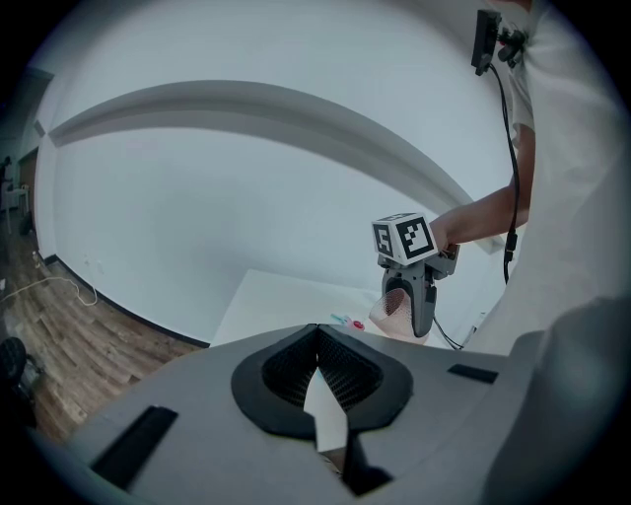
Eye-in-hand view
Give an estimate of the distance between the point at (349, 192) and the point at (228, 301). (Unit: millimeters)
854 mm or so.

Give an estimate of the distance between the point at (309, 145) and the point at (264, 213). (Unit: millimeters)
367 mm or so.

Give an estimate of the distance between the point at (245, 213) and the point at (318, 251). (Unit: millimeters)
385 mm or so.

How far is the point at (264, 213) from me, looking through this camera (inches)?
Approximately 25.0 in.

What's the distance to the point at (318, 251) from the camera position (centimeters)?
The point at (318, 251) sits about 73.0 cm away.

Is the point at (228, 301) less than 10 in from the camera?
No.

